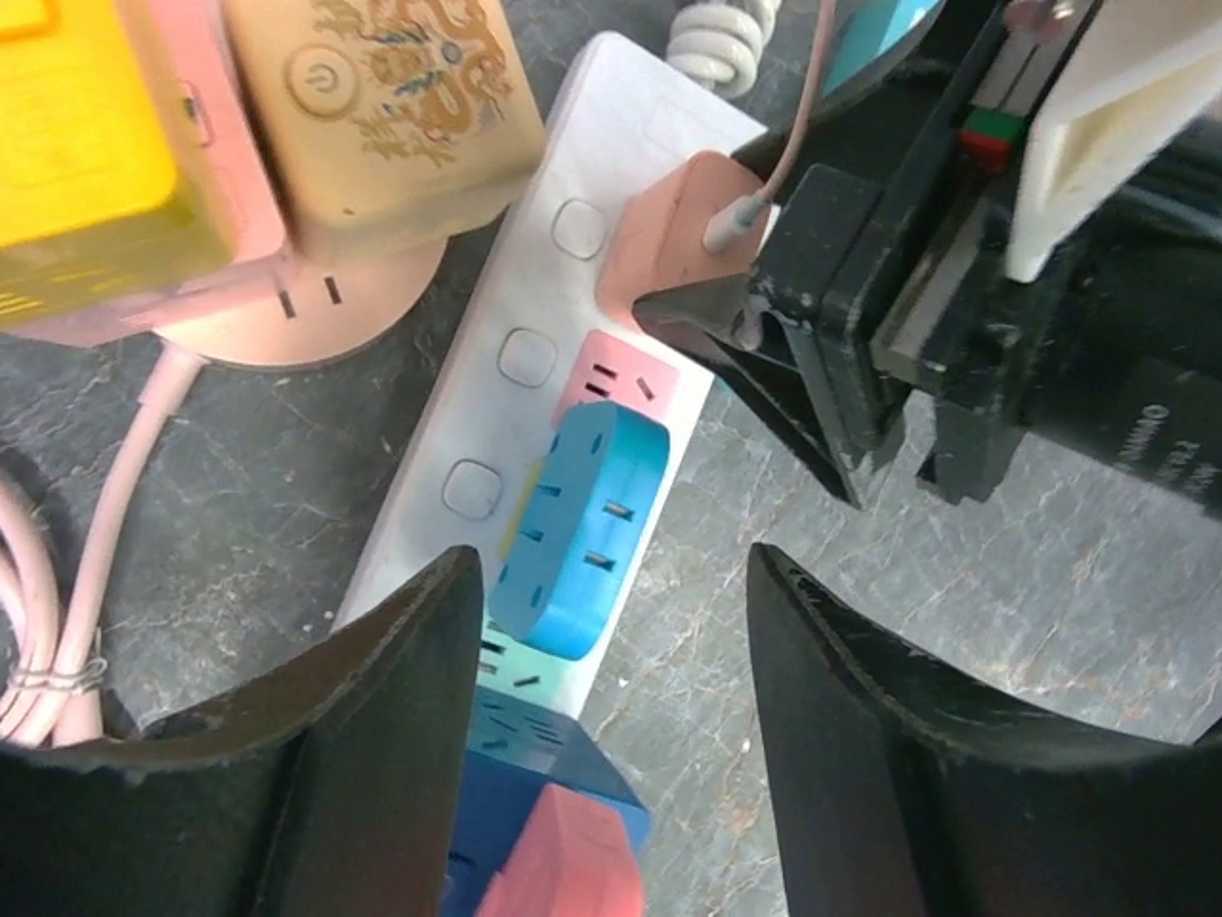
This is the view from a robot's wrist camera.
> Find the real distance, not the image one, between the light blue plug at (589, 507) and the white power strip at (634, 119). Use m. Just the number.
0.127
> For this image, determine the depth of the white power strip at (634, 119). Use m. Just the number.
0.251
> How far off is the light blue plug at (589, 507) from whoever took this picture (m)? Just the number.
0.198
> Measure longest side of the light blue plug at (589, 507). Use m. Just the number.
0.061
